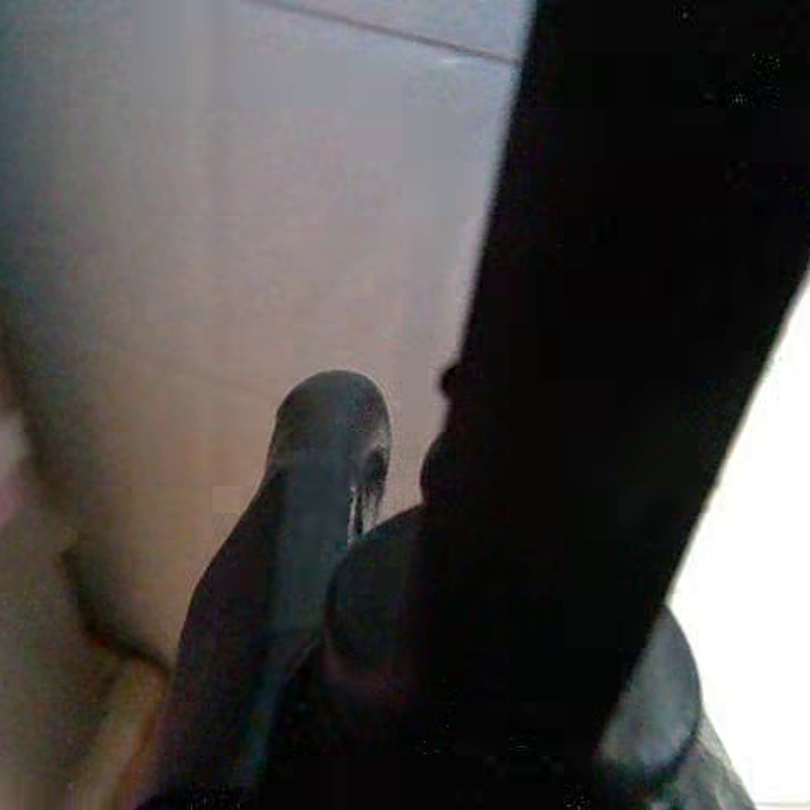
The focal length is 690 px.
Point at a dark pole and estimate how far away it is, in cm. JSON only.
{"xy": [687, 134], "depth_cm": 4.7}
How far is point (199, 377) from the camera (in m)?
0.49
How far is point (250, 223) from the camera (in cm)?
39.0
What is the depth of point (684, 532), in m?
0.06
